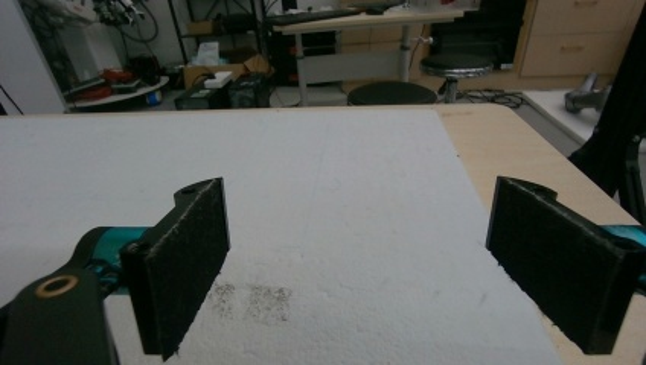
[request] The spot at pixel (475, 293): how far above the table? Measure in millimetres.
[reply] Its height is 0 millimetres.
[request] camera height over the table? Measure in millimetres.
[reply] The camera is at 142 millimetres.
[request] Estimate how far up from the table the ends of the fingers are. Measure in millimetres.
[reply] The drop is 80 millimetres.
